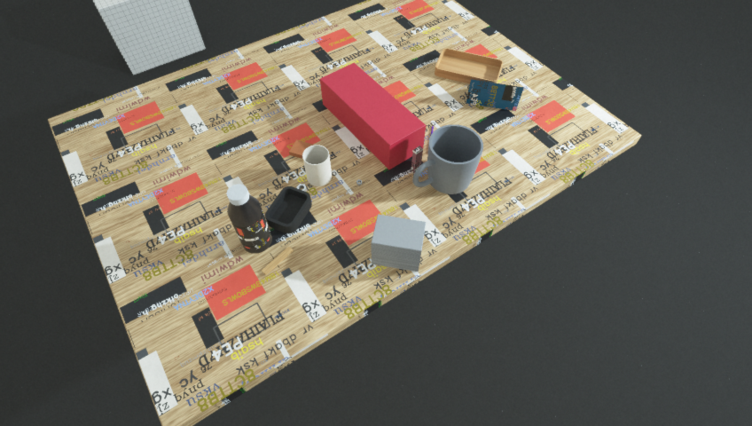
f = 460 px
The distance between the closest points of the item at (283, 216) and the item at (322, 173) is 1.3 in.
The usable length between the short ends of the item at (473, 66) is 5.4 in.
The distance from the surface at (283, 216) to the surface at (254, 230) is 3.8 in.
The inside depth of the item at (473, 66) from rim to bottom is 0.7 in.
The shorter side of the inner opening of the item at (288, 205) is 1.8 in.
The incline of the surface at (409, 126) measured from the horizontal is 0 degrees.
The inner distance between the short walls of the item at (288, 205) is 2.7 in.
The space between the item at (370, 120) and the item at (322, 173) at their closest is 3.6 in.
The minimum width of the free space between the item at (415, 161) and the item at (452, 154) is 0.4 in.
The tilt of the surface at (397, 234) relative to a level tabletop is 0 degrees.
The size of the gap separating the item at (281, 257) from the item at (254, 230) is 1.0 in.
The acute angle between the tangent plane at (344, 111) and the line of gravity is 0 degrees.
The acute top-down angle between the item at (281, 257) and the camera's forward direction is 41 degrees.
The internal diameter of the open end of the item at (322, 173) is 1.8 in.
